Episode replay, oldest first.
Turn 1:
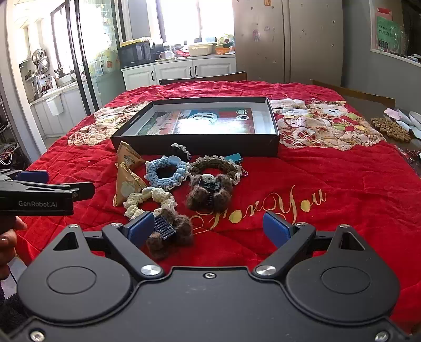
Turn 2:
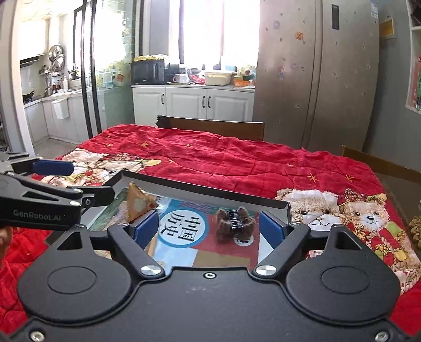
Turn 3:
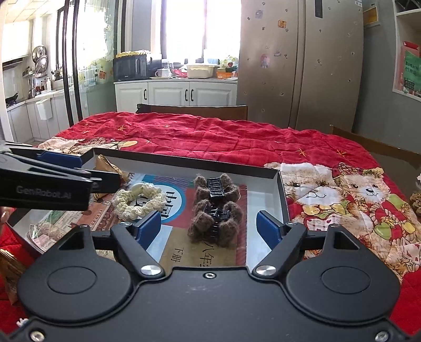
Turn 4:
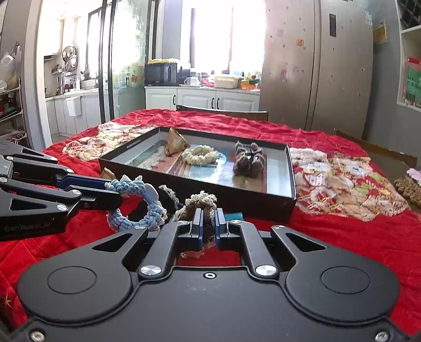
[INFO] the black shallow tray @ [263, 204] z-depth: 24 cm
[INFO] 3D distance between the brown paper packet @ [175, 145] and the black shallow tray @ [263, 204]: 24 cm
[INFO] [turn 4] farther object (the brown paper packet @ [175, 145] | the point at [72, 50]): The point at [72, 50]
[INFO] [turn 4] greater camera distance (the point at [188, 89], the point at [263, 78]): The point at [188, 89]
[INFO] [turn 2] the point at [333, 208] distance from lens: 33 cm
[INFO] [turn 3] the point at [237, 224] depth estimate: 19 cm
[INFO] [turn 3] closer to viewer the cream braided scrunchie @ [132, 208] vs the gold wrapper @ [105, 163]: The cream braided scrunchie
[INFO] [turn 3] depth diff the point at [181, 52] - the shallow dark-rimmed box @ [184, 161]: 172 cm
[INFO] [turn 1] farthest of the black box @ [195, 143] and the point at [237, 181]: The black box @ [195, 143]
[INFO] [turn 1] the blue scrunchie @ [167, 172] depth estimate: 29 cm
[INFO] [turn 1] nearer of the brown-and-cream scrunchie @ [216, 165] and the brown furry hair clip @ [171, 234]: The brown furry hair clip
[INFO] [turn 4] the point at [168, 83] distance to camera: 206 cm
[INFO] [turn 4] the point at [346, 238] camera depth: 21 cm
